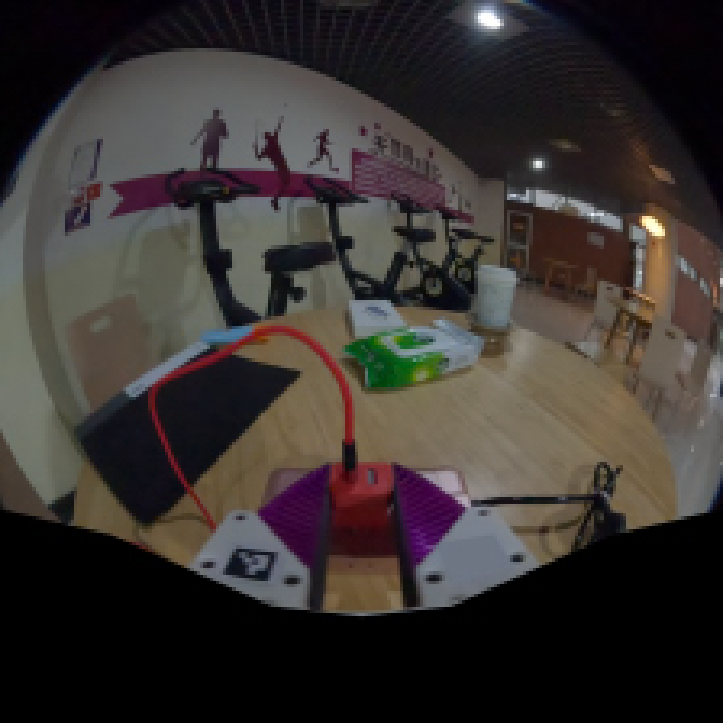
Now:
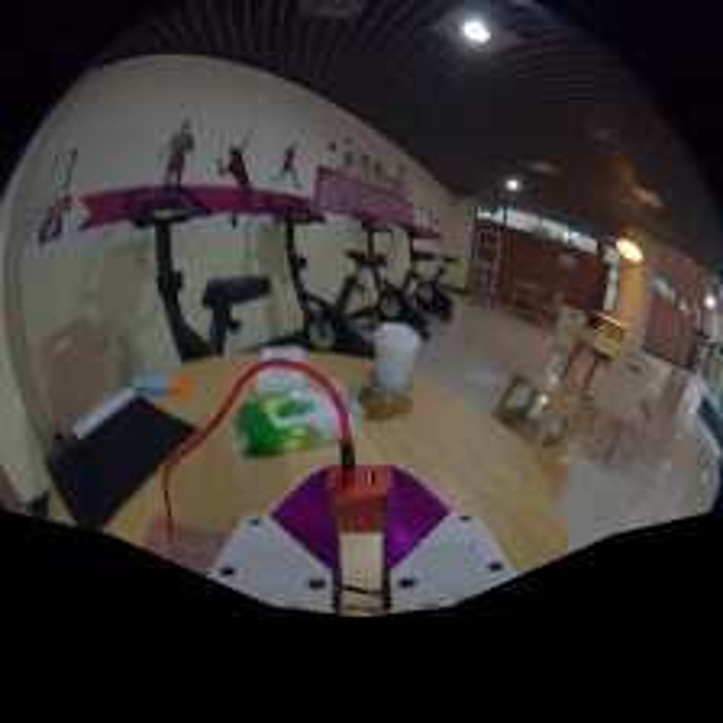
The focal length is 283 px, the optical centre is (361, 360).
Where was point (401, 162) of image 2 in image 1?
[430, 146]
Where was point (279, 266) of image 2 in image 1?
hidden
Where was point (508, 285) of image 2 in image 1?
[542, 265]
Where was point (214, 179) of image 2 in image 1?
[251, 163]
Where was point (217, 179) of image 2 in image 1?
[254, 163]
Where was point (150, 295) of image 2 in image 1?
[192, 279]
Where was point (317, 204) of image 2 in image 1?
[355, 187]
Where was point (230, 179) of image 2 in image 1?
[267, 162]
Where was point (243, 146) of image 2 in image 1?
[277, 131]
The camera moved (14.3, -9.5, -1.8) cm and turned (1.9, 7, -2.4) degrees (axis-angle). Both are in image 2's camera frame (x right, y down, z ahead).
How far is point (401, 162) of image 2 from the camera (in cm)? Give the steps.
Match in image 1: (430, 146)
Lens distortion: too large to triangulate
Depth ≈ 356.6 cm
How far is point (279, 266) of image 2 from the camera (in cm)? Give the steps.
Match in image 1: hidden, so can't triangulate
Depth ≈ 238.6 cm
